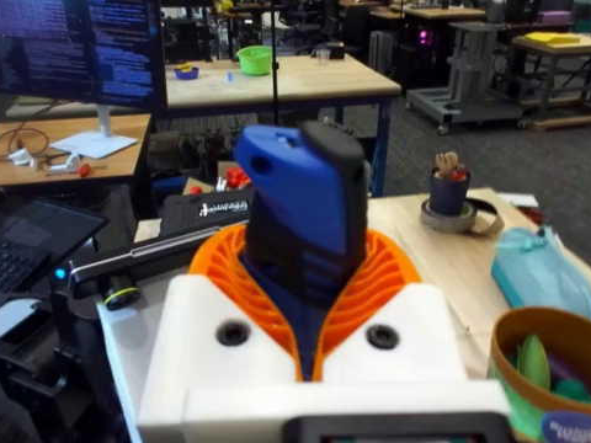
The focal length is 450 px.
### I need to know: is the surface at [523, 254] over 0.29 m from the camera? Yes or no?
yes

### So how far is the surface at [251, 27] from the surface at [406, 171]?
1.77 m or so.

### Quick one: depth of the surface at [251, 27]?
I'd estimate 3.58 m.

